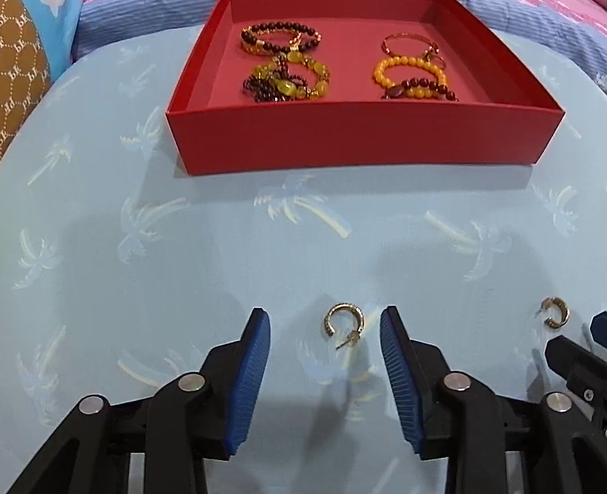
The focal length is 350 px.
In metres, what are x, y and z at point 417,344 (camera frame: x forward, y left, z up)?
(0.095, -0.033, -0.029)

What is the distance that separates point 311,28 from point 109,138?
0.208 meters

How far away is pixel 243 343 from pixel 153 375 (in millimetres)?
75

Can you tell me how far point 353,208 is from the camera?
0.622 feet

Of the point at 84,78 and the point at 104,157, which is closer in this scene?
the point at 104,157

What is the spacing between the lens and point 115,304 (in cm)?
16.2

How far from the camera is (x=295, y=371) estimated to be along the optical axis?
14.6cm

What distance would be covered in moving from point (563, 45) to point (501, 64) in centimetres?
31.9

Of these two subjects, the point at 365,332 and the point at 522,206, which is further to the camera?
the point at 522,206

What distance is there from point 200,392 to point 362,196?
5.73 inches

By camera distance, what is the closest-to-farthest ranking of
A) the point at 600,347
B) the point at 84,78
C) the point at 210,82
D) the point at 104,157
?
the point at 600,347 < the point at 104,157 < the point at 210,82 < the point at 84,78

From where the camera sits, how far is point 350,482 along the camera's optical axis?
0.394 ft

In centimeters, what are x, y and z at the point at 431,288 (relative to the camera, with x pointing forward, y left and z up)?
(16.4, -6.3, -2.1)

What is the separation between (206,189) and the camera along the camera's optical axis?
7.83 inches

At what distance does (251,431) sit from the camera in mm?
133

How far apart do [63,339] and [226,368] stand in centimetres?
12.5

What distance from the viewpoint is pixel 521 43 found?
1.064ft

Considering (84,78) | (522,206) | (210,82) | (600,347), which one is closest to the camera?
(600,347)

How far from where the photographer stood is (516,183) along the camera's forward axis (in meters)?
0.199

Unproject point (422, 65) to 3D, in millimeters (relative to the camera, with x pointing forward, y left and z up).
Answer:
(267, -105, 160)

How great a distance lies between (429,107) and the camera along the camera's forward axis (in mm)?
165

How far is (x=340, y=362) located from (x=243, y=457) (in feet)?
0.198
